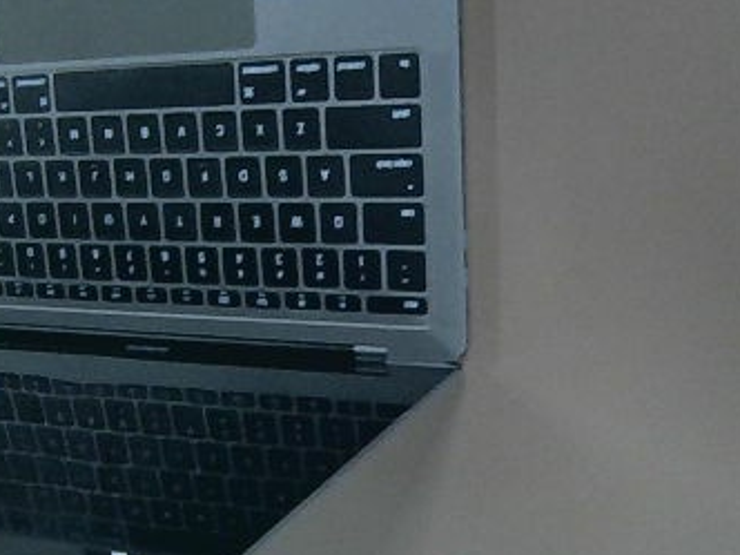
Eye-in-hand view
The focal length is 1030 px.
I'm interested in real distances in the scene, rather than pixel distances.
Q1. Distance of the spot at (667, 509) relative to the spot at (531, 230)?
A1. ~11.7cm

Q2. I want to know how far the spot at (117, 520) is from the camera.
A2. ~29.0cm

Q3. Depth difference? the spot at (72, 23) vs. the spot at (667, 509).
A3. ~8.0cm

Q4. Has the spot at (531, 230) got more than 50cm of space between it and the camera? (yes/no)
A4. No

Q5. What's the camera depth reading for the spot at (424, 252)?
A5. ~40.0cm

Q6. Give me the range from the camera to the spot at (549, 400).
A6. ~39.4cm

